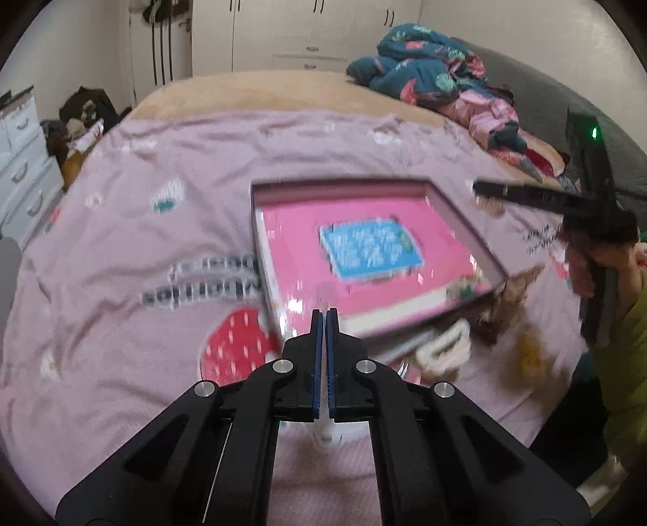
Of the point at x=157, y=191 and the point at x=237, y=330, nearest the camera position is the point at x=237, y=330.
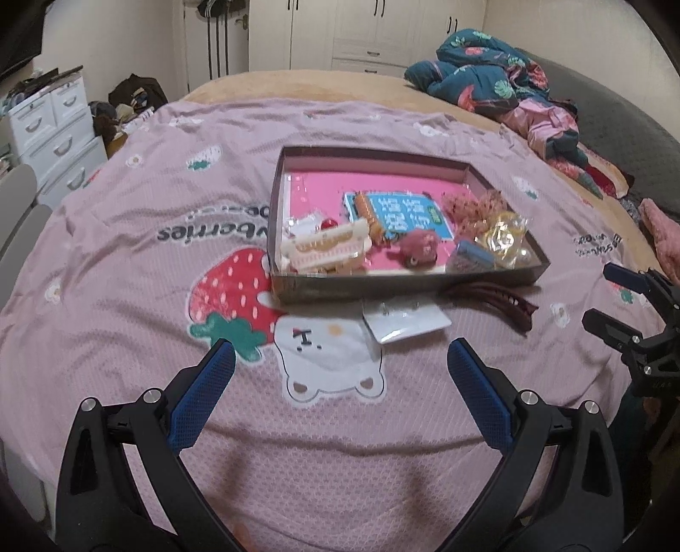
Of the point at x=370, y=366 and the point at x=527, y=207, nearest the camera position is the point at x=370, y=366.
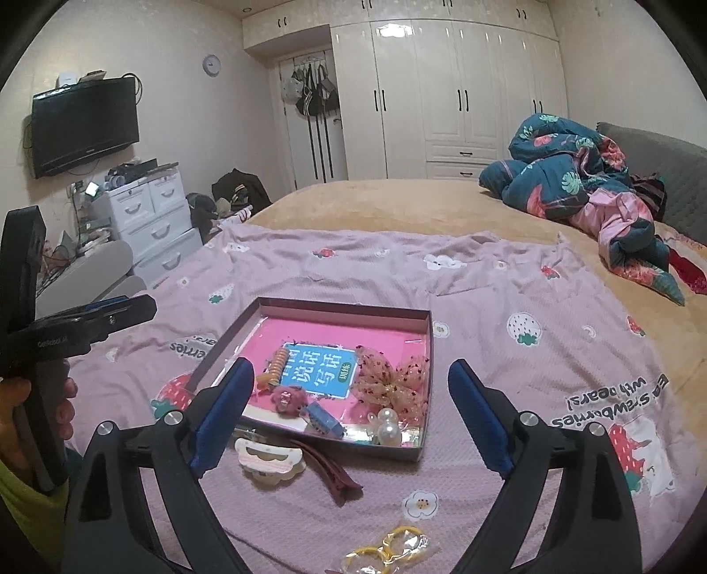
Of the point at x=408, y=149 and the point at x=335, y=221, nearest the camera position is the point at x=335, y=221.
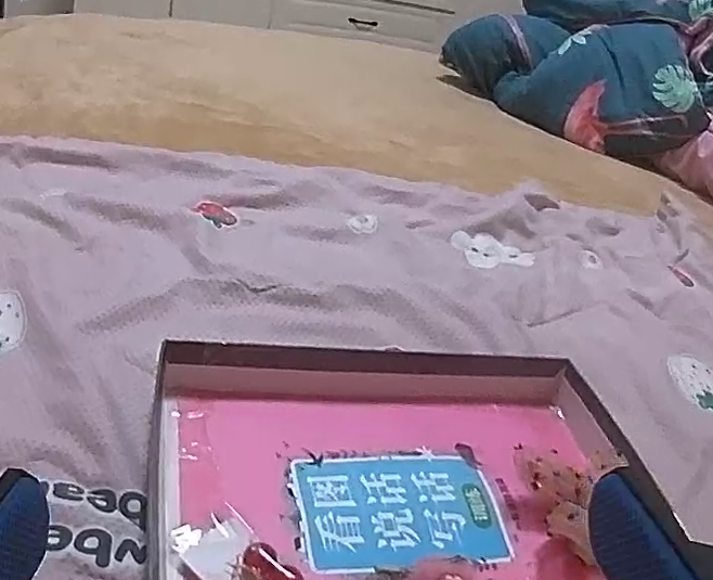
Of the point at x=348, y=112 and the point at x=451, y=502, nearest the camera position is the point at x=451, y=502.
